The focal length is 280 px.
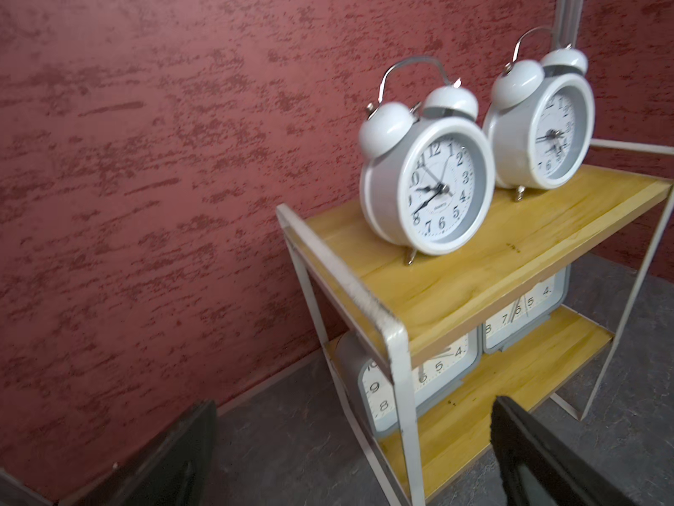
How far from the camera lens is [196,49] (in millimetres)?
345

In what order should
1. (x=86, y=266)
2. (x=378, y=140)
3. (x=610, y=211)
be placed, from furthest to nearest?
(x=86, y=266), (x=610, y=211), (x=378, y=140)

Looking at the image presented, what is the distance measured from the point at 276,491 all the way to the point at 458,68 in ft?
2.36

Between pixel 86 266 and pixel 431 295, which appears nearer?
pixel 431 295

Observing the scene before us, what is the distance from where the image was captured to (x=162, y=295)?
0.44m

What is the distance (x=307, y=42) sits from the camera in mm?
391

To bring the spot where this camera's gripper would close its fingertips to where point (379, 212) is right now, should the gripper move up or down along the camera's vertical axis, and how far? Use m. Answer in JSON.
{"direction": "up", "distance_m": 0.075}

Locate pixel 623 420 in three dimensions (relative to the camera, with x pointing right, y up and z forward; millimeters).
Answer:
(404, -220, 378)

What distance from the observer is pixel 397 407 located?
6.08 inches

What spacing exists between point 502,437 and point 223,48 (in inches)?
17.22

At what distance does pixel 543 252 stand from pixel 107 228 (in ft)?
1.55

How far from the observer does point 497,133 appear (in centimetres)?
22.4

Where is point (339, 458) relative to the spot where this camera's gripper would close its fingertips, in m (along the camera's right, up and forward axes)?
(0.000, -0.236, 0.329)

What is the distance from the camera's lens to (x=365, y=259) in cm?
22.7

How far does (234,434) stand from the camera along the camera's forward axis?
49.2 centimetres

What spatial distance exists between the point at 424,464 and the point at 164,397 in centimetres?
45.6

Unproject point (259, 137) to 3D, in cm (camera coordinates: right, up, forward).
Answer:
(-10.9, 15.4, 41.0)

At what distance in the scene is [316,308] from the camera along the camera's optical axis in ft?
1.21

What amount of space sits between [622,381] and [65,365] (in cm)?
82.5

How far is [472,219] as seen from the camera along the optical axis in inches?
7.70

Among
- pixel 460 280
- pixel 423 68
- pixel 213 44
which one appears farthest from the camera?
pixel 423 68

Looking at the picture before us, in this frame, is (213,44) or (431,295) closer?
(431,295)

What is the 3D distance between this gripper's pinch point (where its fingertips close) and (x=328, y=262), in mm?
104

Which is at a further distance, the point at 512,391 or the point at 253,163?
the point at 253,163

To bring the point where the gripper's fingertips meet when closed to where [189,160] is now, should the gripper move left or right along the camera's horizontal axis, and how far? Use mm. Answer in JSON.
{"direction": "left", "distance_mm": 199}

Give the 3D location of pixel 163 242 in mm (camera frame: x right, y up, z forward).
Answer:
(-241, 14, 411)

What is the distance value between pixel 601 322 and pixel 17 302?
35.33 inches
